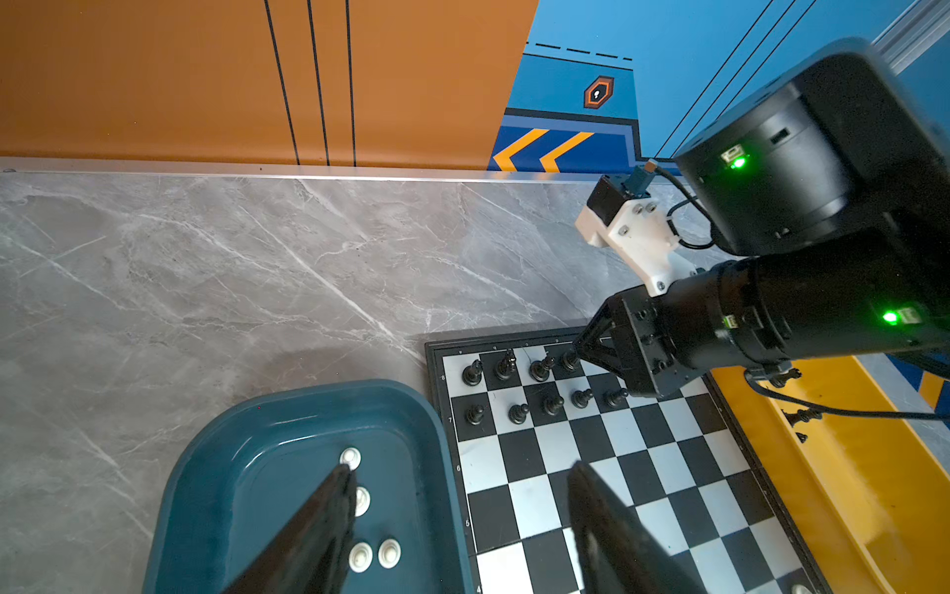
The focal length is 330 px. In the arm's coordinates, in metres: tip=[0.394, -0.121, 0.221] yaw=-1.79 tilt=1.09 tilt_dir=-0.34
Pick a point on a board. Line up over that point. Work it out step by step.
Board: pixel (668, 450)
Where the gripper would land: (400, 521)
Error right in the image ≈ 0.245 m
Error up in the image ≈ 0.051 m
Image right, in the arm's axes = (cos(yaw), sin(yaw)) = (cos(-1.79), sin(-1.79)) = (-0.217, -0.976)
Image up, in the arm's axes = (-sin(yaw), cos(yaw)) = (0.976, -0.217)
Move = error right * image right + error up * image up = 0.245 * (-0.217, -0.976) + 0.051 * (0.976, -0.217) = (-0.003, -0.250) m
Target = tip + move = (0.394, -0.121) + (-0.003, -0.250) = (0.391, -0.371) m
Distance to move = sqrt((-0.003)^2 + (-0.250)^2) = 0.250 m
Lined up before the move (within 0.02 m)? 0.250 >= 0.02, so no
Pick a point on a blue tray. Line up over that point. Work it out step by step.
Blue tray: pixel (262, 456)
Where the gripper would land: (400, 521)
Error right in the image ≈ -0.108 m
Error up in the image ≈ 0.037 m
Image right, in the arm's axes = (cos(yaw), sin(yaw)) = (cos(-1.79), sin(-1.79)) = (-0.217, -0.976)
Image up, in the arm's axes = (-sin(yaw), cos(yaw)) = (0.976, -0.217)
Move = error right * image right + error up * image up = -0.108 * (-0.217, -0.976) + 0.037 * (0.976, -0.217) = (0.060, 0.097) m
Target = tip + move = (0.394, -0.121) + (0.060, 0.097) = (0.454, -0.024) m
Distance to move = sqrt(0.060^2 + 0.097^2) = 0.114 m
Lined up before the move (within 0.02 m)? 0.114 >= 0.02, so no
